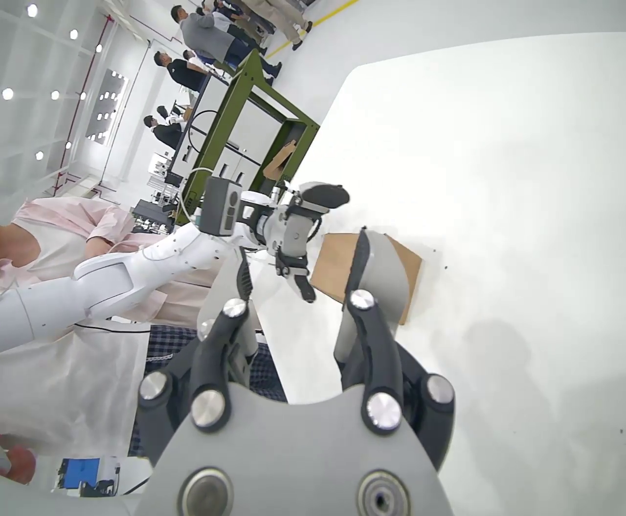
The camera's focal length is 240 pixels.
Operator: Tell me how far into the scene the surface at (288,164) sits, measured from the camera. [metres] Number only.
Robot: 1.051
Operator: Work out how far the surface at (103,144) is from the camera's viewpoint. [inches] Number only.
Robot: 198.3
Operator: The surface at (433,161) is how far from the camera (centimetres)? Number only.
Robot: 29.4
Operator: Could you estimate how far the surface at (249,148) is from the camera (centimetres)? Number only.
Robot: 157.6
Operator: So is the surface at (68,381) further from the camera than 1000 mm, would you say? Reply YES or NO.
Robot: NO
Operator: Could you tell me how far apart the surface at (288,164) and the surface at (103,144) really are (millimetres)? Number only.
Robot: 6280
